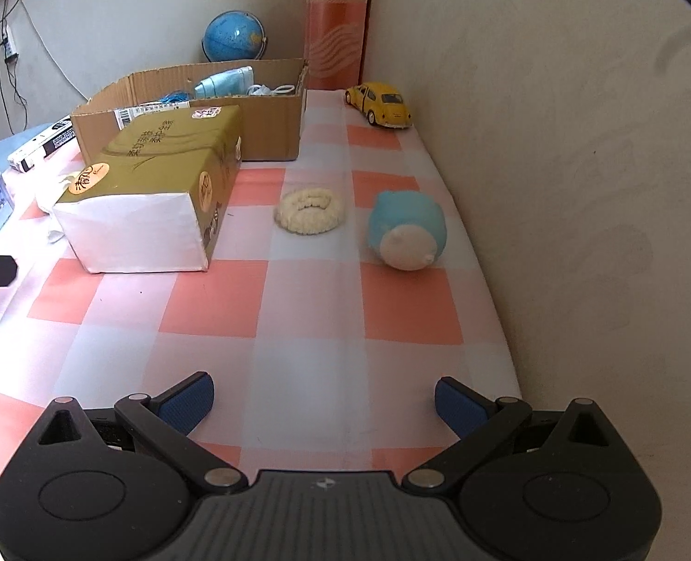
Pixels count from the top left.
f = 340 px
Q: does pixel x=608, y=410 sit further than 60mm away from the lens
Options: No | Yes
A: Yes
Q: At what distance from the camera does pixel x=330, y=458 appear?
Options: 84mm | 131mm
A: 131mm
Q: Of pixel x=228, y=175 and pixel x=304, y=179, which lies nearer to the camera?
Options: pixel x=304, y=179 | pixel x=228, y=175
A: pixel x=228, y=175
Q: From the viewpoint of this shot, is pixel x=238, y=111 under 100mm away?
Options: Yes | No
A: No
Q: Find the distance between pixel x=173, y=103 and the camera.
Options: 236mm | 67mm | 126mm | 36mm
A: 236mm
